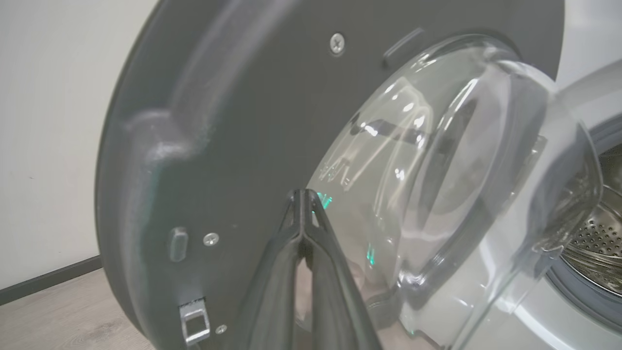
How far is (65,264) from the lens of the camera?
0.620 meters

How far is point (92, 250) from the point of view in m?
0.673

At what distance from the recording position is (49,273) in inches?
23.14

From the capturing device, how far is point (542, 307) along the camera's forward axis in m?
0.362

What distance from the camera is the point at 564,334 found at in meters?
0.348

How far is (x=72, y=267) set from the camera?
623 mm

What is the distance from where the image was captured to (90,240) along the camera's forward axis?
0.666 metres

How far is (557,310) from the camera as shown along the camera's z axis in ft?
1.149

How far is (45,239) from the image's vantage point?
56.9cm
